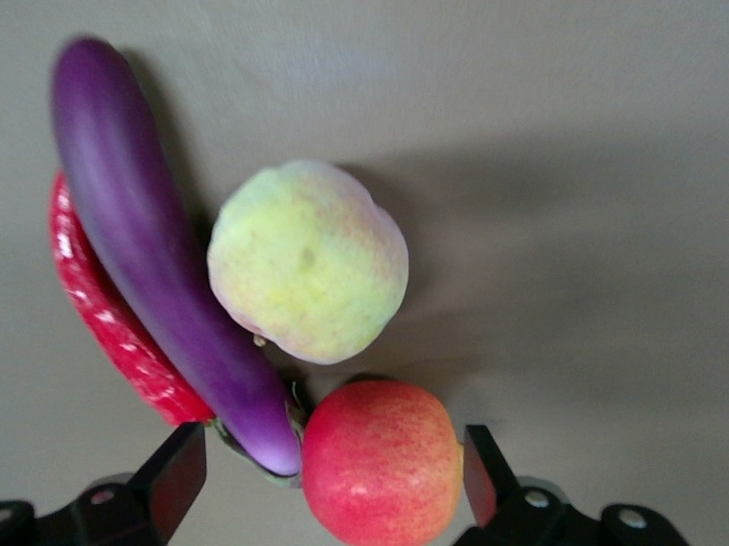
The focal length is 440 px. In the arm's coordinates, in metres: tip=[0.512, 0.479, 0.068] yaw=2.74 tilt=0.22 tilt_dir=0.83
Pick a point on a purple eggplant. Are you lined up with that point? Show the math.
Purple eggplant: pixel (161, 262)
Where the gripper would land: (355, 343)
Gap right in the image ≈ -0.077 m
Gap up in the image ≈ 0.058 m
Image right, in the arm's axes = (cos(yaw), sin(yaw)) = (cos(2.74), sin(2.74)) = (-0.920, 0.391)
Image up, in the arm's axes = (-sin(yaw), cos(yaw)) = (-0.391, -0.920)
Move = gap right × image right + gap up × image up = -0.077 × (-0.920, 0.391) + 0.058 × (-0.391, -0.920) = (0.048, -0.083) m
Target = tip + move = (0.512, 0.479) + (0.048, -0.083) = (0.560, 0.396) m
Distance to move = √(0.048² + (-0.083)²) = 0.096 m
Lined up (within 0.02 m)? 0.096 ≥ 0.02, so no
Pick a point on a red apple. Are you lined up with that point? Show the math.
Red apple: pixel (382, 464)
Where the gripper would land: (355, 343)
Gap right in the image ≈ 0.016 m
Gap up in the image ≈ -0.025 m
Image right, in the arm's axes = (cos(yaw), sin(yaw)) = (cos(2.74), sin(2.74)) = (-0.920, 0.391)
Image up, in the arm's axes = (-sin(yaw), cos(yaw)) = (-0.391, -0.920)
Move = gap right × image right + gap up × image up = 0.016 × (-0.920, 0.391) + (-0.025) × (-0.391, -0.920) = (-0.005, 0.029) m
Target = tip + move = (0.512, 0.479) + (-0.005, 0.029) = (0.507, 0.508) m
Distance to move = √((-0.005)² + 0.029²) = 0.029 m
Lined up (within 0.02 m)? 0.029 ≥ 0.02, so no
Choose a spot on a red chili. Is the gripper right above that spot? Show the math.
Red chili: pixel (108, 324)
Where the gripper would land: (355, 343)
Gap right in the image ≈ -0.113 m
Gap up in the image ≈ 0.024 m
Image right, in the arm's axes = (cos(yaw), sin(yaw)) = (cos(2.74), sin(2.74)) = (-0.920, 0.391)
Image up, in the arm's axes = (-sin(yaw), cos(yaw)) = (-0.391, -0.920)
Move = gap right × image right + gap up × image up = -0.113 × (-0.920, 0.391) + 0.024 × (-0.391, -0.920) = (0.095, -0.066) m
Target = tip + move = (0.512, 0.479) + (0.095, -0.066) = (0.607, 0.413) m
Distance to move = √(0.095² + (-0.066)²) = 0.116 m
Lined up (within 0.02 m)? 0.116 ≥ 0.02, so no
